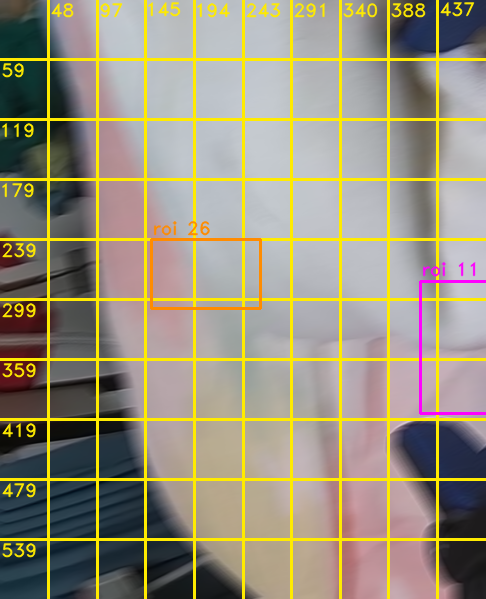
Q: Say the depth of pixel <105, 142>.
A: around 54.6 centimeters
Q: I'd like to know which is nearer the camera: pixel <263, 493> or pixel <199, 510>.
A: pixel <263, 493>
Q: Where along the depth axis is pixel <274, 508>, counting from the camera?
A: around 43.2 centimeters
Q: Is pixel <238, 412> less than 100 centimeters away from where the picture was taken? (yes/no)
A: yes
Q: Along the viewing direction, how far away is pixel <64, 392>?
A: around 128.4 centimeters
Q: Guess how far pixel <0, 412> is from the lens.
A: around 109.0 centimeters
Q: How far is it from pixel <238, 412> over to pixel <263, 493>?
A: around 6.9 centimeters
